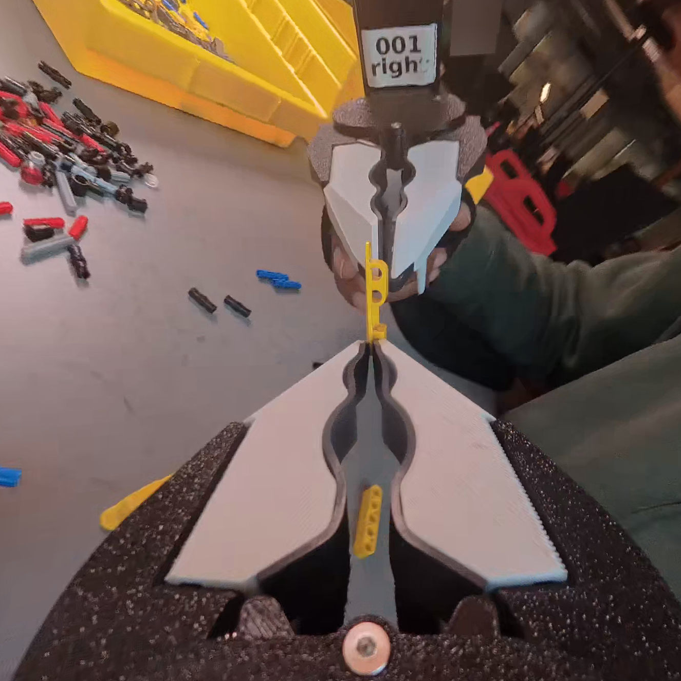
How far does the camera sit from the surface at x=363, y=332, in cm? 32.7 cm
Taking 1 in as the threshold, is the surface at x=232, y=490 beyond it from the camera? yes
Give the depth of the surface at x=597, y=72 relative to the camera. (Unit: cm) 447.2 cm
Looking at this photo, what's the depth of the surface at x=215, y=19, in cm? 48.3 cm
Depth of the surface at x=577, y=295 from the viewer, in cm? 38.8 cm
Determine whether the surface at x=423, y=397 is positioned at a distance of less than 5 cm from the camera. no
